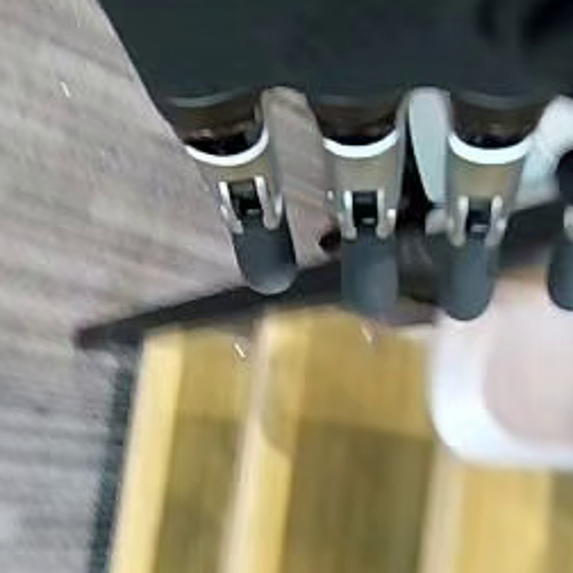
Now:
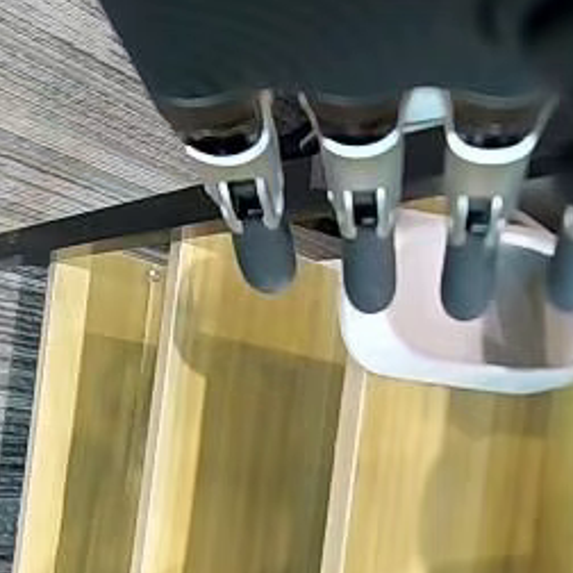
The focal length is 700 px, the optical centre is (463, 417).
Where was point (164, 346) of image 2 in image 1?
[248, 422]
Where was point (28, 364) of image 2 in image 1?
[121, 444]
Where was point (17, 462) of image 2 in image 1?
[108, 541]
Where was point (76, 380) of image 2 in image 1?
[164, 459]
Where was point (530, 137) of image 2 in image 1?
on the gripper
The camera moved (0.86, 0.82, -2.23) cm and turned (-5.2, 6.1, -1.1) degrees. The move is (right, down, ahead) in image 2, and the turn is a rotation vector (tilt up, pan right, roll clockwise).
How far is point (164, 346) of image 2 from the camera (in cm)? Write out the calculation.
In image 1: (248, 422)
Lens distortion: small
Without the rotation = (248, 422) rotated by (5.2, -6.1, 1.1) degrees = (163, 352)
Parallax in y = 352 − 346 = 6 px, too small to triangulate
Estimated depth ≈ 45.8 cm
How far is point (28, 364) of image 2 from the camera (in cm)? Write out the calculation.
In image 1: (121, 444)
Lens distortion: small
Without the rotation = (121, 444) rotated by (5.2, -6.1, 1.1) degrees = (23, 372)
Parallax in y = 372 − 364 = 8 px, too small to triangulate
Estimated depth ≈ 63.9 cm
